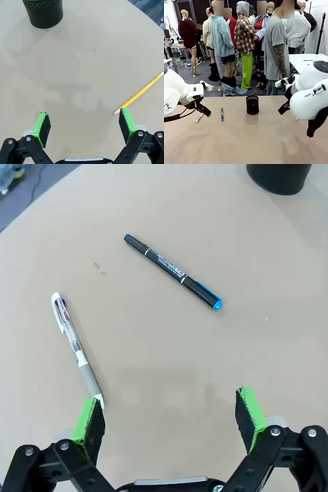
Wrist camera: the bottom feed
Q: Which is the more faraway one, point <143, 194> or point <300, 315>?
A: Point <143, 194>.
Q: how far between point <149, 354> and the white pen at <76, 349>
(in centimeters)
A: 8.1cm.
Q: Work out how far the white pen at <76, 349> is from the camera's viewpoint. (in centimeters)
A: 25.9cm.
Q: Say the depth of point <34, 397>. (in centimeters)
A: 26.7cm.
